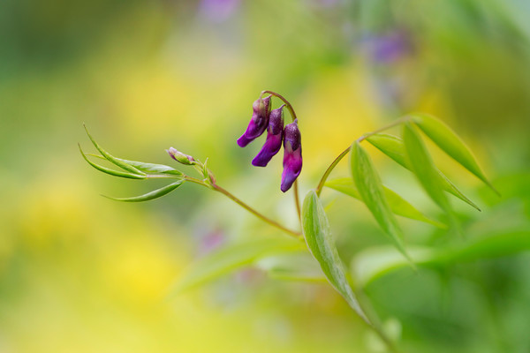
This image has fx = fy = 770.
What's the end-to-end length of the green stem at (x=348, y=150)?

approximately 28 mm

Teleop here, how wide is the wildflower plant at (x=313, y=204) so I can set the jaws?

approximately 85 mm

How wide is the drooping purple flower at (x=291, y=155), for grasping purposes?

approximately 4 mm

